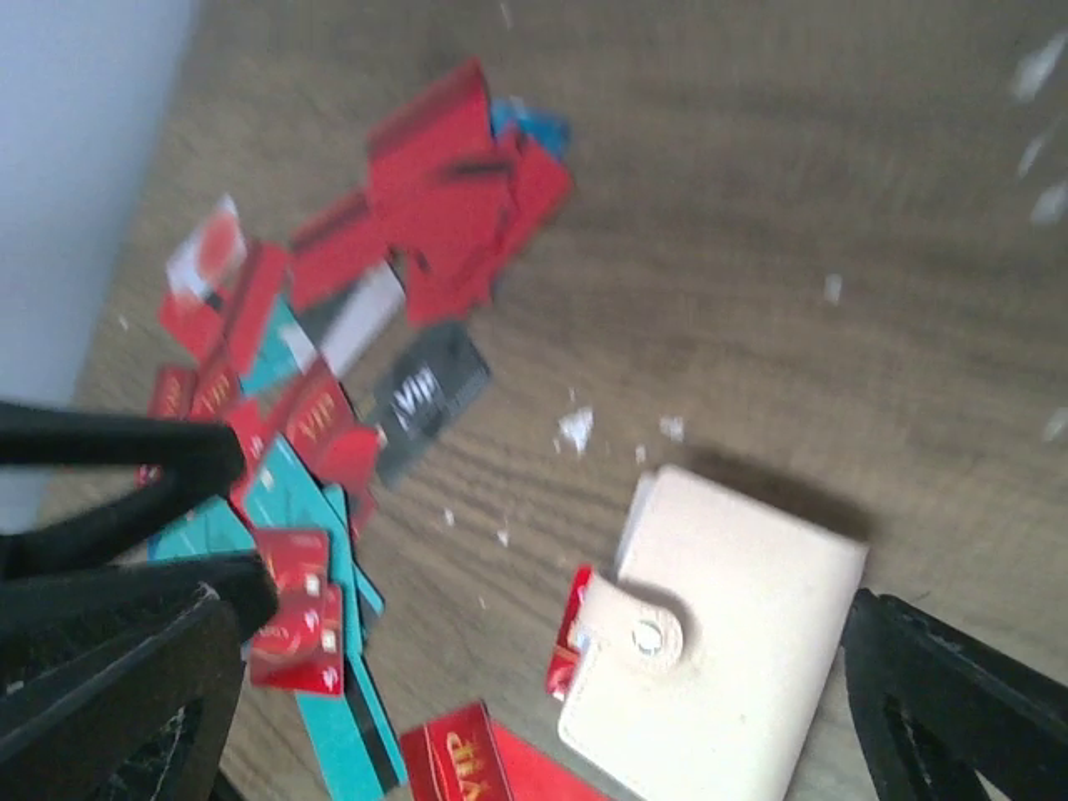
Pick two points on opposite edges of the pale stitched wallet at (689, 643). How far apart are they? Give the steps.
Physical size ~ 8.1 cm
Edges: (583, 605), (822, 692)
Size in pixels = sqrt((822 - 583)**2 + (692 - 605)**2) = 254 px
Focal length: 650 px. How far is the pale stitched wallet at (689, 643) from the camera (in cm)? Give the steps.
Distance from the camera = focal length * physical size / size in pixels = 650 * 8.1 / 254 = 20.7 cm
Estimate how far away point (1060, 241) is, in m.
0.191
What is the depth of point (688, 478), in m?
0.226
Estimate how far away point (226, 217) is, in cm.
46.7
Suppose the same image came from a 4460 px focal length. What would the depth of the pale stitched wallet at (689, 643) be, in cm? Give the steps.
Distance from the camera = focal length * physical size / size in pixels = 4460 * 8.1 / 254 = 142.2 cm
